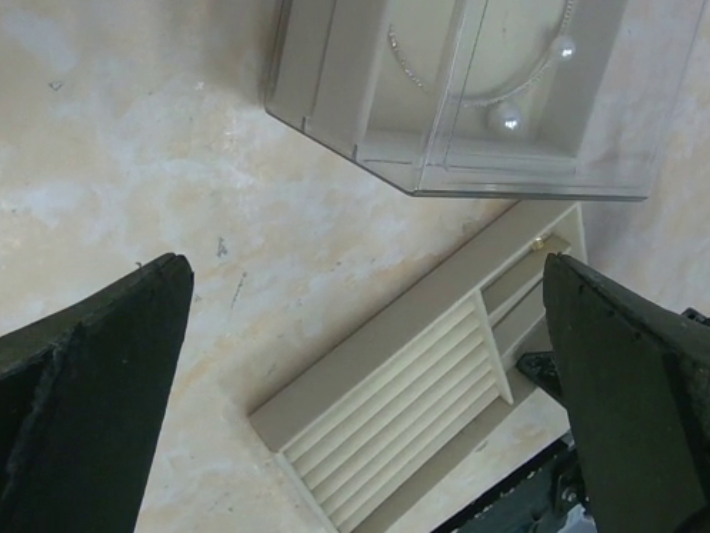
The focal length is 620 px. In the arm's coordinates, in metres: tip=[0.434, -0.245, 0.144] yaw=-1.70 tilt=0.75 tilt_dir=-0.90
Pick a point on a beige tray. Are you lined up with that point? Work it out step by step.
Beige tray: pixel (420, 320)
Going straight down, the gripper lands at: (190, 144)
Offset right in the picture ≈ 0.116 m
Offset up in the picture ≈ -0.118 m
Picture right, in the arm's axes = (cos(yaw), sin(yaw)) = (cos(-1.70), sin(-1.70)) = (-0.129, -0.992)
Picture up, in the arm's axes = (-sin(yaw), cos(yaw)) = (0.992, -0.129)
Move = offset right × picture right + offset up × picture up = 0.116 × (-0.129, -0.992) + (-0.118) × (0.992, -0.129) = (-0.132, -0.100) m
Goal = tip + move = (0.434, -0.245) + (-0.132, -0.100) = (0.302, -0.345) m
Distance to move = √((-0.132)² + (-0.100)²) = 0.166 m
Lined up (within 0.02 m)? 0.166 ≥ 0.02, so no
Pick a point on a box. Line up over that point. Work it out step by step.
Box: pixel (349, 19)
Going straight down, the gripper lands at: (190, 144)
Offset right in the picture ≈ 0.044 m
Offset up in the picture ≈ 0.050 m
Picture right, in the arm's axes = (cos(yaw), sin(yaw)) = (cos(-1.70), sin(-1.70)) = (-0.129, -0.992)
Picture up, in the arm's axes = (-sin(yaw), cos(yaw)) = (0.992, -0.129)
Move = offset right × picture right + offset up × picture up = 0.044 × (-0.129, -0.992) + 0.050 × (0.992, -0.129) = (0.044, -0.050) m
Goal = tip + move = (0.434, -0.245) + (0.044, -0.050) = (0.478, -0.295) m
Distance to move = √(0.044² + (-0.050)²) = 0.067 m
Lined up before moving (within 0.02 m)? 0.067 ≥ 0.02, so no
